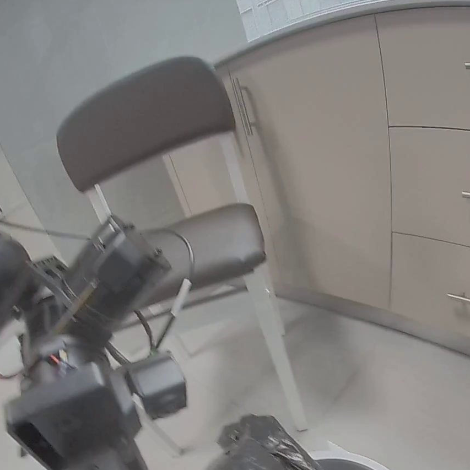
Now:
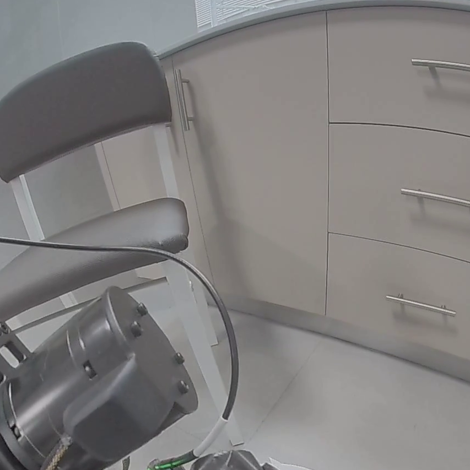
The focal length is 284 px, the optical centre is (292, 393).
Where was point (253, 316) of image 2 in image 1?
[318, 307]
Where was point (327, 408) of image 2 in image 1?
[388, 400]
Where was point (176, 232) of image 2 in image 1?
[255, 248]
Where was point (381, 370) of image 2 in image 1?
[442, 365]
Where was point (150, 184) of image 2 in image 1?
[219, 191]
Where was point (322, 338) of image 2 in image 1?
[385, 331]
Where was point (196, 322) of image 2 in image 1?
[272, 324]
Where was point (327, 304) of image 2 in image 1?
[390, 299]
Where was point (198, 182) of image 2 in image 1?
[264, 183]
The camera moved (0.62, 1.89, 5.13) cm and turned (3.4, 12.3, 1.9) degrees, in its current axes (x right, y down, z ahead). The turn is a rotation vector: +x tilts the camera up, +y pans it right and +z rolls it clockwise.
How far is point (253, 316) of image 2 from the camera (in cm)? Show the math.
Same point in image 1: (318, 307)
Lens distortion: small
With the camera's turn undone = (318, 307) rotated by (-3.4, -12.3, -1.9) degrees = (254, 325)
Parallax in y = 325 − 316 = 9 px, too small to triangulate
Depth ≈ 94.2 cm
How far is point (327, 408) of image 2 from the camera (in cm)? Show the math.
Same point in image 1: (388, 400)
Lens distortion: small
With the camera's turn undone = (388, 400) rotated by (-3.4, -12.3, -1.9) degrees = (324, 414)
Parallax in y = 414 − 408 = 6 px, too small to triangulate
Depth ≈ 66.2 cm
